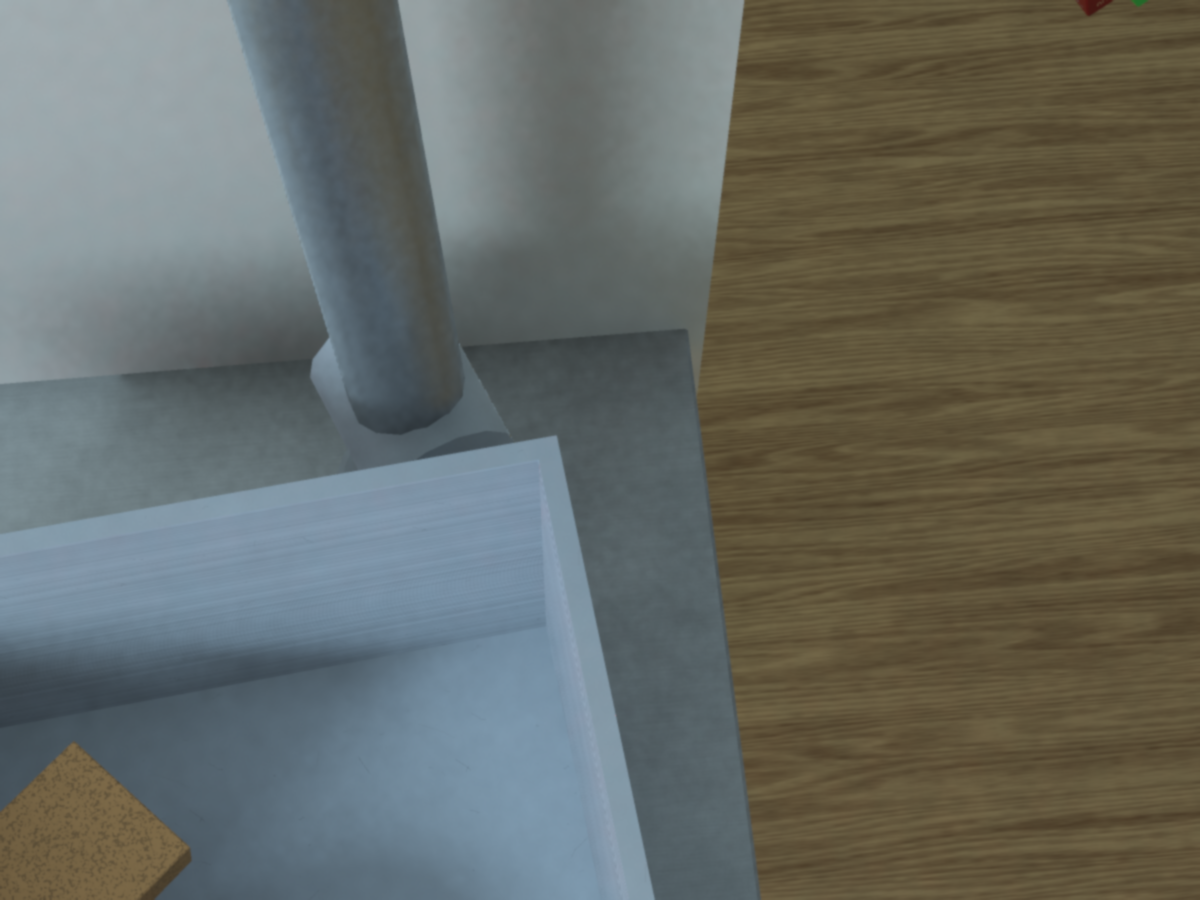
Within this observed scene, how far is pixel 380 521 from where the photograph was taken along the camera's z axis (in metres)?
0.911

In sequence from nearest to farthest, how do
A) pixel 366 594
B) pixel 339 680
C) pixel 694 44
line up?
pixel 694 44, pixel 366 594, pixel 339 680

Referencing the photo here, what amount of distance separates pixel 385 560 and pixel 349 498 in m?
0.079

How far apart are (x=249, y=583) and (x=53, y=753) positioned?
185 millimetres

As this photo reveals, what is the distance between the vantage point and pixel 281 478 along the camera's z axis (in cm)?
112.0

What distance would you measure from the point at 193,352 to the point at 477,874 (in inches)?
13.11

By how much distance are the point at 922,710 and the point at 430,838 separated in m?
1.078

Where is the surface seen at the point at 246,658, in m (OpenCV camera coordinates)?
(-0.181, 0.107, 1.036)

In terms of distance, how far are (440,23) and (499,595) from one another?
0.298m

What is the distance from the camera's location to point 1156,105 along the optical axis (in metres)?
2.332

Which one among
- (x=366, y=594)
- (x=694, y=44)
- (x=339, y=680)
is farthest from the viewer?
(x=339, y=680)

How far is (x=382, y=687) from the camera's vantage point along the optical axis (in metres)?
1.067

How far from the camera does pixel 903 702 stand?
6.667 ft

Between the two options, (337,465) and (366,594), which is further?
(337,465)

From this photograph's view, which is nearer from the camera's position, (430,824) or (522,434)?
(430,824)

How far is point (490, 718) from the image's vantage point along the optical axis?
41.75 inches

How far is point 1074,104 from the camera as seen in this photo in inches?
91.81

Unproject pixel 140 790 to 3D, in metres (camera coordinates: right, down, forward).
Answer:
(-0.237, 0.176, 1.043)

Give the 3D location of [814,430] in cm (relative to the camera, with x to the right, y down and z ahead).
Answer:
(22.9, -2.1, 215.7)

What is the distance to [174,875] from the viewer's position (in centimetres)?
94.2

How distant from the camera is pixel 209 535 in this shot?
88.8 cm

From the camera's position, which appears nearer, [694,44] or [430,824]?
[694,44]

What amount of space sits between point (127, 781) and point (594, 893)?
9.76 inches
